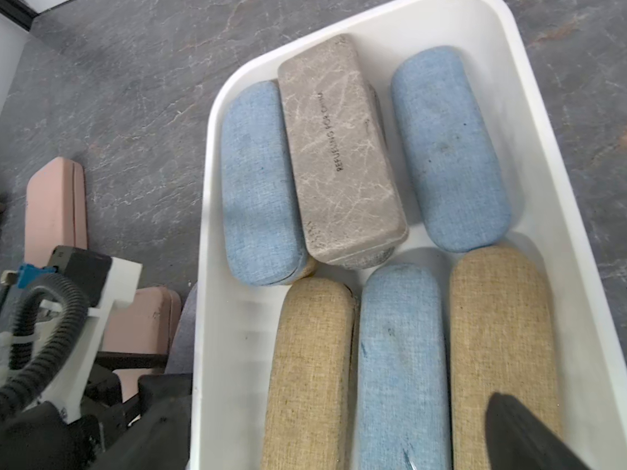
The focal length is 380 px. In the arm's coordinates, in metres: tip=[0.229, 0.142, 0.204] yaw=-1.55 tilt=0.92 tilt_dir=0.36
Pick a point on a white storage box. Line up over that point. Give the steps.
White storage box: at (516, 42)
Going straight down, the gripper lands at: (441, 386)
Gap right in the image: about 0.072 m
Gap up in the image: about 0.187 m
Image right, in the arm's axes = (cos(yaw), sin(yaw)) = (cos(-1.55), sin(-1.55)) = (0.021, -1.000)
Image up, in the arm's axes = (-sin(yaw), cos(yaw)) = (1.000, 0.021)
Move = gap right * image right + gap up * image up = 0.072 * (0.021, -1.000) + 0.187 * (1.000, 0.021) = (0.189, -0.068) m
Goal = tip + move = (0.229, 0.142) + (0.189, -0.068) = (0.418, 0.074) m
Distance to move = sqrt(0.189^2 + (-0.068)^2) = 0.201 m
Lined up before moving (within 0.02 m)? 0.201 >= 0.02, so no
